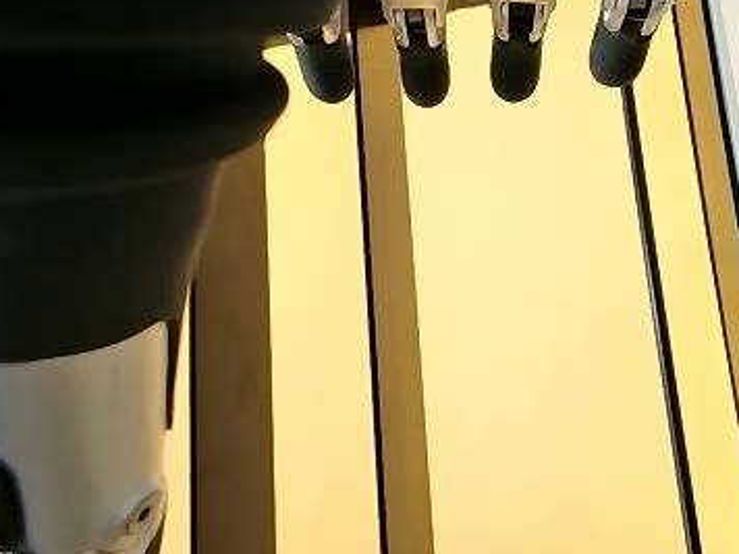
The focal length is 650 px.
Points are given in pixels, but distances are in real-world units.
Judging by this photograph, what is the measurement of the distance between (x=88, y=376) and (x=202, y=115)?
0.023 meters

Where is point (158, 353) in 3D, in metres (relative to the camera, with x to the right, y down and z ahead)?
(-0.018, 0.007, 0.060)

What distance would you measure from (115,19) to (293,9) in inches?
0.63

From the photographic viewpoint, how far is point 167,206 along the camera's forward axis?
5.2cm

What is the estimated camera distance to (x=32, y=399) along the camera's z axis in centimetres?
5.5

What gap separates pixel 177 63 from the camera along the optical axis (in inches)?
2.00

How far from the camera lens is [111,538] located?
0.212 ft

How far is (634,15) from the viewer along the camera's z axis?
0.464 feet

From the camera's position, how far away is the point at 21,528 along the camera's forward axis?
60 mm

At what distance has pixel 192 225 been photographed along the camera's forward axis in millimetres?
57

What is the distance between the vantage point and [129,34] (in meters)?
0.046

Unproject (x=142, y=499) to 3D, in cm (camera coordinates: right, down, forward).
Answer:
(-2.1, 2.1, 6.5)

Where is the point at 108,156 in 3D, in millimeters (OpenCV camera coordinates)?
(-18, -8, 47)

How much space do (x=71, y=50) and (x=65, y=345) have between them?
2.2 centimetres

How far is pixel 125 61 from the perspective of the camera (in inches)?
1.88
